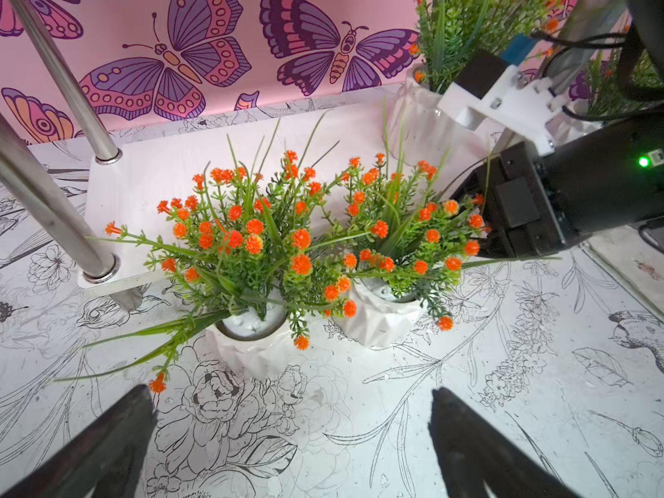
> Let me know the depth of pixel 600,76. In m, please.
Approx. 0.441 m
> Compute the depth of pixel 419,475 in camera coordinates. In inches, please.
Approx. 9.6 in
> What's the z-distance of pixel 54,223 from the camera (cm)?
Approx. 17.0 cm
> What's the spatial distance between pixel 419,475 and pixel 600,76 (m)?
Approx. 0.534 m
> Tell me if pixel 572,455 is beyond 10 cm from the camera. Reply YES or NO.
YES
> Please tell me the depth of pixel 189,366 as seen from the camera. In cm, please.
Approx. 25.7 cm
